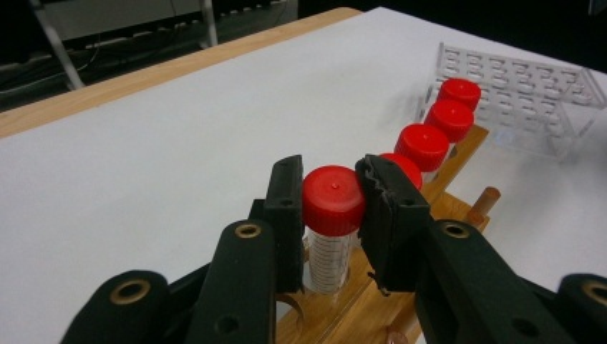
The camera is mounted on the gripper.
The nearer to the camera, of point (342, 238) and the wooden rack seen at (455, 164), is point (342, 238).
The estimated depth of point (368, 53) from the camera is 512 millimetres.
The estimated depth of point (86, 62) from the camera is 1700 millimetres.
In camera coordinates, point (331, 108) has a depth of 387 millimetres.
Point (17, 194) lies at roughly 270 millimetres from the camera.
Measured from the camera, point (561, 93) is 300 millimetres away.
